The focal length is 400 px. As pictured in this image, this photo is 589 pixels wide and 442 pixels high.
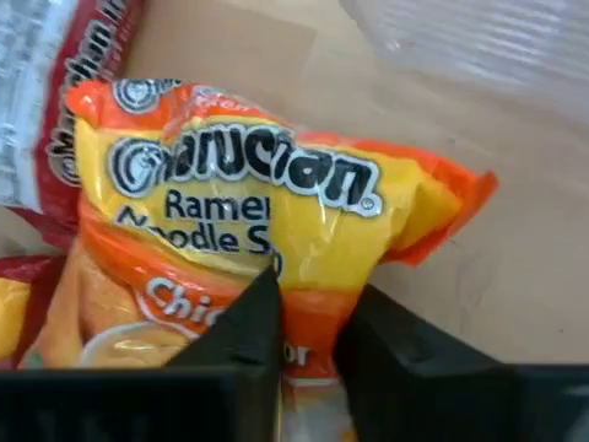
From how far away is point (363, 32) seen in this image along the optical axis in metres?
0.136

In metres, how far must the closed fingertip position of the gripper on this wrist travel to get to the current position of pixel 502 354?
0.058

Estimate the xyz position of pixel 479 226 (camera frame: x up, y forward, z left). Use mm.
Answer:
(-2, 121, -54)

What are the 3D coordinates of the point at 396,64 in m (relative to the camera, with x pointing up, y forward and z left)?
(0.051, 0.131, -0.033)

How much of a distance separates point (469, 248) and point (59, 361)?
12.7cm

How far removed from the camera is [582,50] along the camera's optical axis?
0.370 ft

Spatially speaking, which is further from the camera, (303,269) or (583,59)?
(583,59)

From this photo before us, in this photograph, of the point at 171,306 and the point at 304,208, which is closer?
the point at 304,208

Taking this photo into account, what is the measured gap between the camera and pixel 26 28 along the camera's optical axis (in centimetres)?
14.6

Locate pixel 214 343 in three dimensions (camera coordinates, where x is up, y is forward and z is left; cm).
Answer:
(-2.0, 6.5, 1.3)

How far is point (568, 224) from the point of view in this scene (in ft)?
0.370

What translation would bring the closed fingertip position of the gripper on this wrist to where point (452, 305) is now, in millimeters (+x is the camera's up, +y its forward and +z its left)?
(-8, 12, -41)

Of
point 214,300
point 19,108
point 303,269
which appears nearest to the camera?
point 303,269

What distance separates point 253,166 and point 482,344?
0.274ft

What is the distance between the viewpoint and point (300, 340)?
0.088 m

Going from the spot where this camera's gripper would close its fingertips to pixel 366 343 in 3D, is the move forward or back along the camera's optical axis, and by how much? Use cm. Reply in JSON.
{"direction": "back", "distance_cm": 3.5}

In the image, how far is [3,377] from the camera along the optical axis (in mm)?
34

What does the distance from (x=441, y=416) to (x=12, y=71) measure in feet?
0.570

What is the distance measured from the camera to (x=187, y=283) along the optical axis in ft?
0.346

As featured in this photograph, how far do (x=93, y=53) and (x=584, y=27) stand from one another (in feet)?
0.518

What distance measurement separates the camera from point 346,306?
83 millimetres

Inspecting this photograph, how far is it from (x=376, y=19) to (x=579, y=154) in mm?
74

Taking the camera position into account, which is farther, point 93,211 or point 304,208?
point 93,211

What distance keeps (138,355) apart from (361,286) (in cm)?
6.4

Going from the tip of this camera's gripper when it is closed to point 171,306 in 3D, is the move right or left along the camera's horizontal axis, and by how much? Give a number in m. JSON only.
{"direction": "left", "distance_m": 0.039}

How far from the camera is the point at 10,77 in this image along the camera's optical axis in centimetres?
14.3

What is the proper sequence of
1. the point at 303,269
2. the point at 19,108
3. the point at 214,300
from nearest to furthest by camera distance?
the point at 303,269 < the point at 214,300 < the point at 19,108
